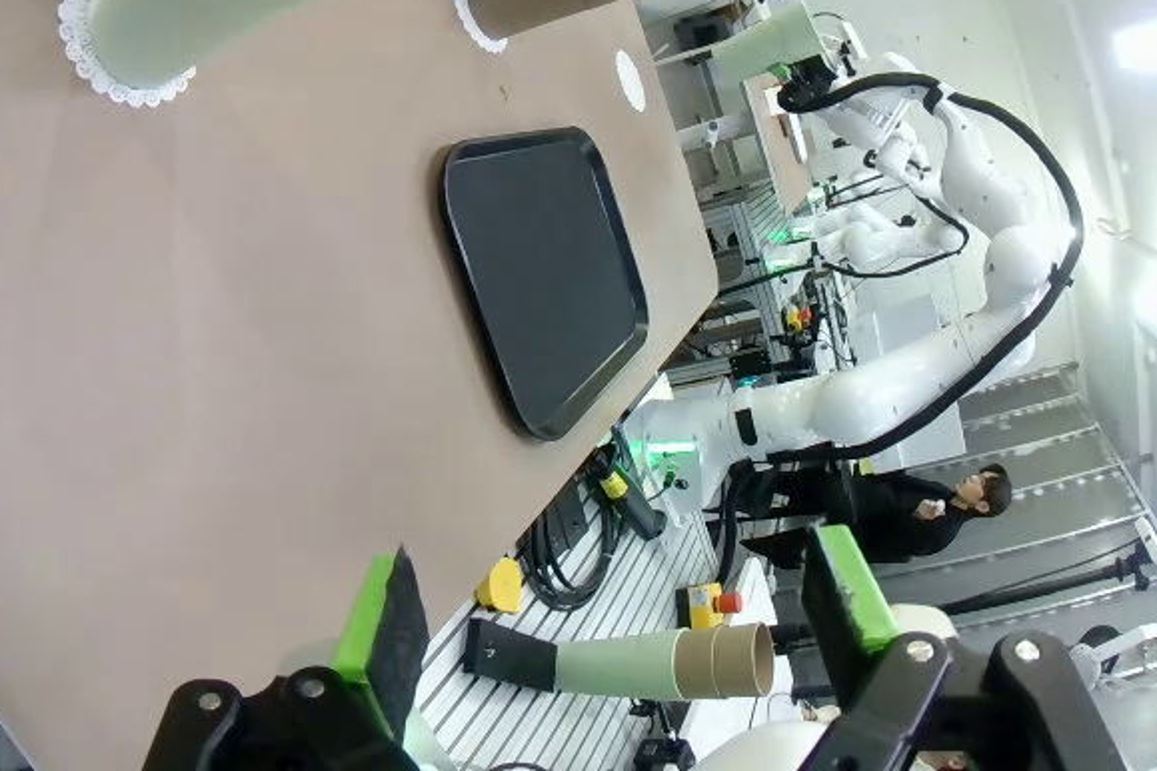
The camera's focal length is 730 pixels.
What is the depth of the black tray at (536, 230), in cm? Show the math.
Actual size ≈ 26.3 cm
Edges: (507, 137), (591, 404)
Apparent size = √((591 - 507)² + (404 - 137)²) = 280 px
Depth = focal length × actual size / apparent size = 730 × 26.3 / 280 = 68.6 cm
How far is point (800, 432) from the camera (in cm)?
107.1
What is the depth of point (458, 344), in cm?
53.3
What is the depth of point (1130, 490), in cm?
357.1
